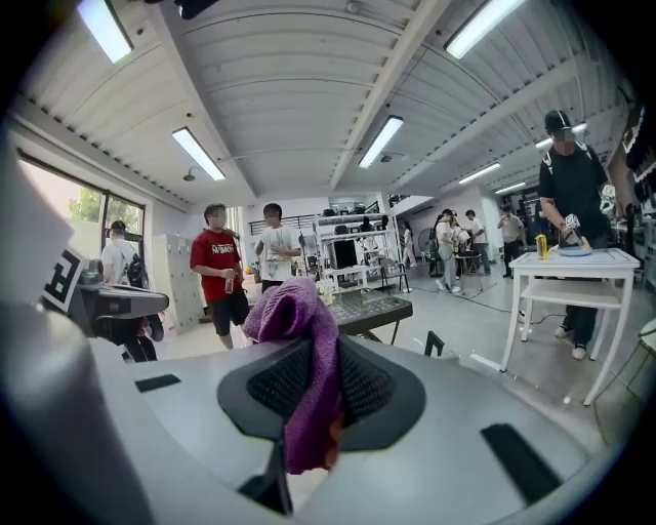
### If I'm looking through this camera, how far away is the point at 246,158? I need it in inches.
88.7 in.

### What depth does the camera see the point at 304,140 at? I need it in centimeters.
215.0 cm.

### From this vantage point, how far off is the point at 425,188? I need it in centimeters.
420.8 cm.

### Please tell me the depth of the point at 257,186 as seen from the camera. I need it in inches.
129.3 in.

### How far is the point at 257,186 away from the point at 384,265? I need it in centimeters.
343.4 cm.

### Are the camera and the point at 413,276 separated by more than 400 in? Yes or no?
No.

